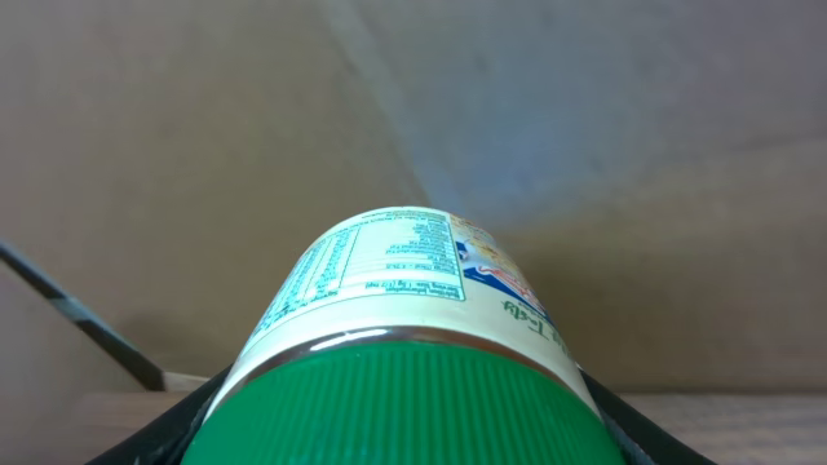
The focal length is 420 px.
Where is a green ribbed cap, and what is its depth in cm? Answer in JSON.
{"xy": [383, 402], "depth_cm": 5.5}
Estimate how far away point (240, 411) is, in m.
0.060
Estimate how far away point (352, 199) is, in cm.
22.4
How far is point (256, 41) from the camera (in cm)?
19.0
